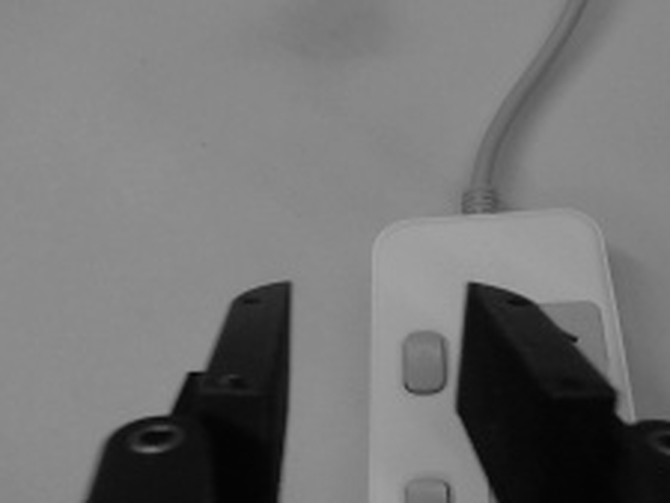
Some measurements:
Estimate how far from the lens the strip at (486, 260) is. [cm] around 19.7 cm
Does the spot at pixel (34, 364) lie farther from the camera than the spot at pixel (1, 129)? no
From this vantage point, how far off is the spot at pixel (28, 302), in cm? around 25.8 cm
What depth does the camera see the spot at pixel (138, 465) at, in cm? around 6.5 cm
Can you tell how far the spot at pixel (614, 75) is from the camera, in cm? around 25.8 cm
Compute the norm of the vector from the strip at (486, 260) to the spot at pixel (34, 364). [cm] around 17.2 cm
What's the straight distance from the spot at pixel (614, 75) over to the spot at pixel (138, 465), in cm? around 24.9 cm
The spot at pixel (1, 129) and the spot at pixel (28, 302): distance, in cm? around 10.6 cm
